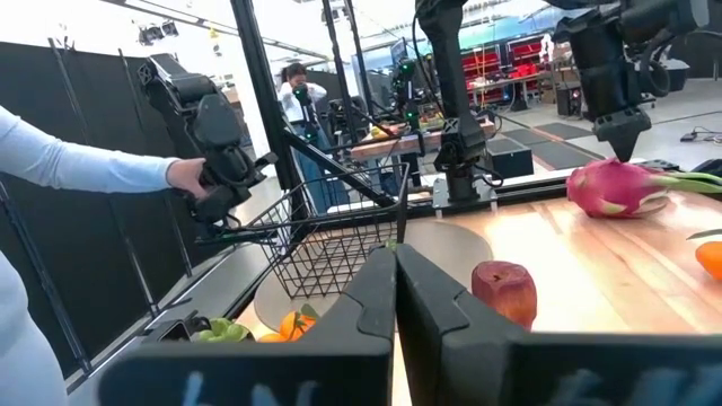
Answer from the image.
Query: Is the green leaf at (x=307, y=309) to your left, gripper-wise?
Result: Yes.
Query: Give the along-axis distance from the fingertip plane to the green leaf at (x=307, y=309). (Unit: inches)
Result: 10.2 in.
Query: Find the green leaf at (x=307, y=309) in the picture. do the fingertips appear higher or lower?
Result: Higher.
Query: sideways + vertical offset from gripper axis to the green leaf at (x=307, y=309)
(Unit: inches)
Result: 2.8 in to the left; 8.3 in down.
